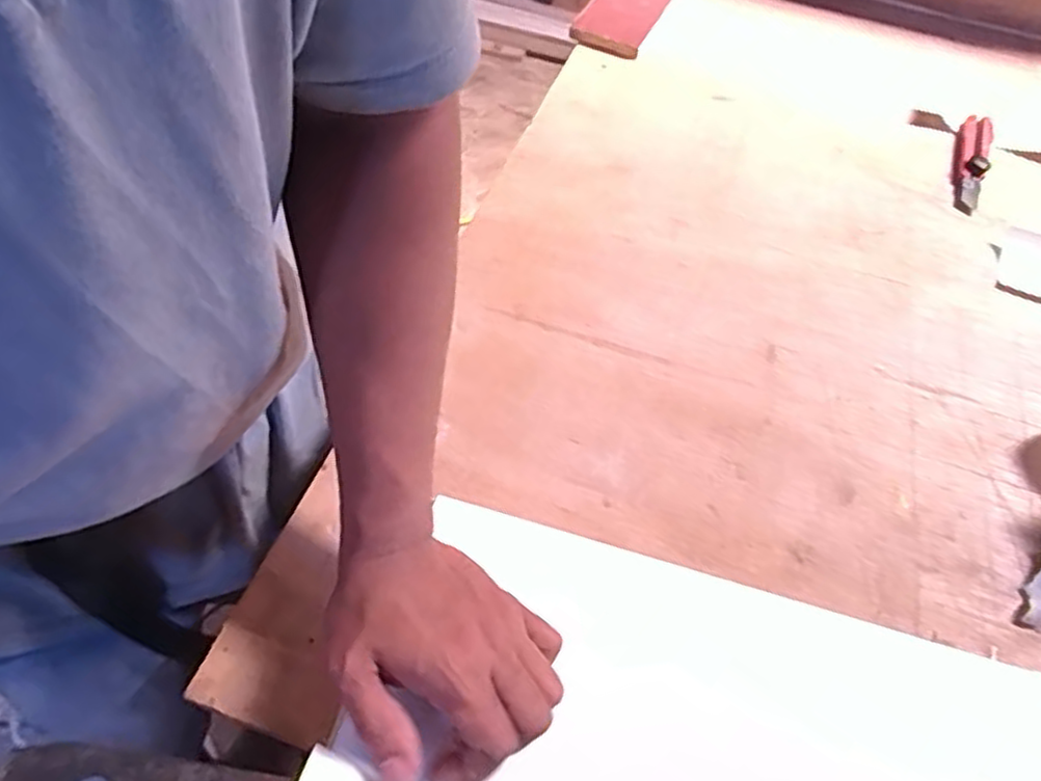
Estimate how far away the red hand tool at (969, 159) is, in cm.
74.4
